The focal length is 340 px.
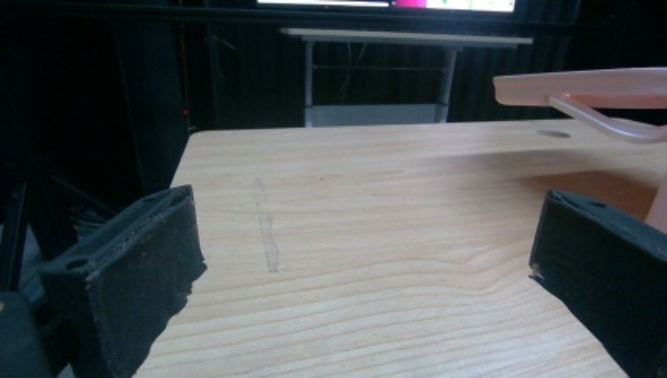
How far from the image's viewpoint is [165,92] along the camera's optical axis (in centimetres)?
104.7

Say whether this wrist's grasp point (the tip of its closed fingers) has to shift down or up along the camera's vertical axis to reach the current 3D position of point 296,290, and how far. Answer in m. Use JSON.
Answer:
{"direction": "down", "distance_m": 0.052}

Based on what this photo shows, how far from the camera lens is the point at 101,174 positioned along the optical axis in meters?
1.095

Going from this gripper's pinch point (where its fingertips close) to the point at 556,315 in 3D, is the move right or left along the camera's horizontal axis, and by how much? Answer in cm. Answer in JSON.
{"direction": "right", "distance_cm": 11.2}

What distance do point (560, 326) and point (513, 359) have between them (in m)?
0.041

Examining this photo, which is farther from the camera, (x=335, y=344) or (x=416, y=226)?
(x=416, y=226)

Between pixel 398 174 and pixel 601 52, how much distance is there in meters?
1.058

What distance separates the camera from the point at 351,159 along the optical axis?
39.9cm

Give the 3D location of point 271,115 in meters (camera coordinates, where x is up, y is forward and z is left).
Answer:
(0.273, 1.267, 0.231)

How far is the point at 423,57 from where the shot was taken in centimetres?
138.5

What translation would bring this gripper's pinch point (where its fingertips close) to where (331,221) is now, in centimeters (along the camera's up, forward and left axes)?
(-1.8, 15.9, 1.2)

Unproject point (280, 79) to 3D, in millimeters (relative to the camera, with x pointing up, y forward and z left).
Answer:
(393, 1223, 190)

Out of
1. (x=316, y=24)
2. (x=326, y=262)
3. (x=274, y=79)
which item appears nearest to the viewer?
(x=326, y=262)

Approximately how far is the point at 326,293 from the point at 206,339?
0.067 metres

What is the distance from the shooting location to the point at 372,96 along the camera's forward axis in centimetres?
141.8

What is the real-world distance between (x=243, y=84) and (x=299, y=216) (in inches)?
40.69

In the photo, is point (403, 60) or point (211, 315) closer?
point (211, 315)

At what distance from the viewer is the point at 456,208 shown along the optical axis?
0.970 ft

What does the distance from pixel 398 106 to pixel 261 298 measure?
1.313 metres

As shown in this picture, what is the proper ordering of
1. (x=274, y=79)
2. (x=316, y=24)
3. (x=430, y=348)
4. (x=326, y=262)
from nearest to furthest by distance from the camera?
(x=430, y=348), (x=326, y=262), (x=316, y=24), (x=274, y=79)

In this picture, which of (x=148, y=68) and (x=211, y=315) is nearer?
(x=211, y=315)

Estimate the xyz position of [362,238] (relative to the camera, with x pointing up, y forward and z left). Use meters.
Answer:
(-0.036, 0.250, -0.021)

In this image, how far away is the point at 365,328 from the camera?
0.174 m

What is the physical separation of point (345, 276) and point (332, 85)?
1230mm

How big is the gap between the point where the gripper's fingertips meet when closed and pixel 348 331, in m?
0.087

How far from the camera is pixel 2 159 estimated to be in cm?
66.5

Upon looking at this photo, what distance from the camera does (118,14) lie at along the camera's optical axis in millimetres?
739
